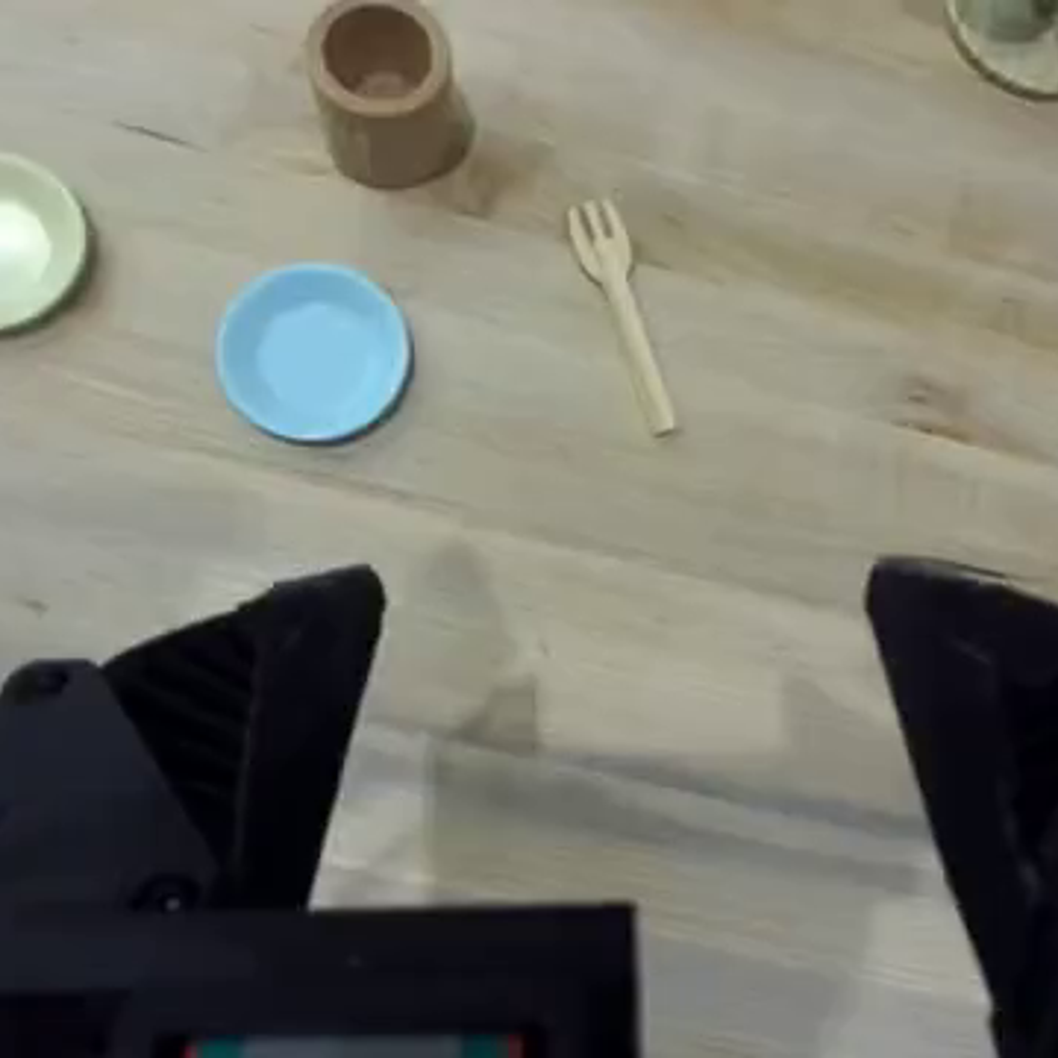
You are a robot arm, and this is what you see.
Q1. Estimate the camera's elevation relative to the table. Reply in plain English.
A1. The lens's height over the table is 449 mm.

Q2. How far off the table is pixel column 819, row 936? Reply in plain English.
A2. Measured up from the table, pixel column 819, row 936 is at 0 mm.

